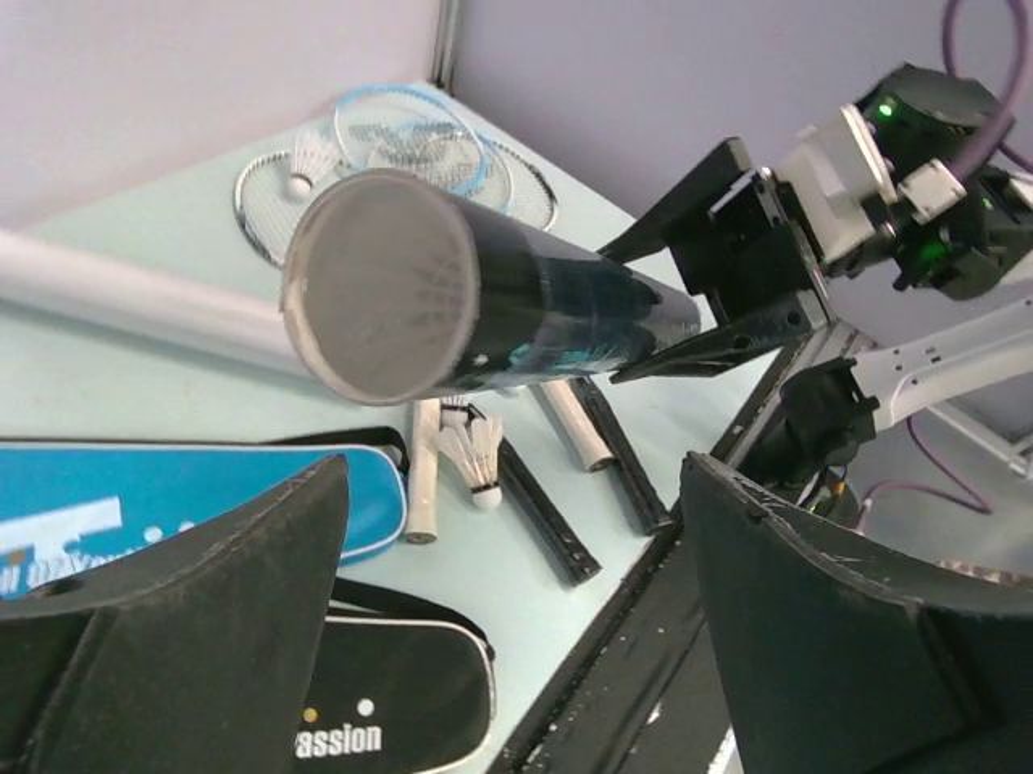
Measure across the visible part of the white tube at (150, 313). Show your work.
True size ≈ 6.1 cm
Edge pixels: (145, 336), (161, 273)
Apparent size = √((161 - 145)² + (336 - 273)²) = 65 px
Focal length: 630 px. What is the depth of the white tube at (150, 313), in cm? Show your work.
Distance = focal length · true size / apparent size = 630 · 6.1 / 65 = 59.1 cm
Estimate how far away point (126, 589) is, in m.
0.07
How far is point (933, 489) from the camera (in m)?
0.74
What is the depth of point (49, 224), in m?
0.66
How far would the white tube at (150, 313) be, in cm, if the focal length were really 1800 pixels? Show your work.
Distance = focal length · true size / apparent size = 1800 · 6.1 / 65 = 168.9 cm
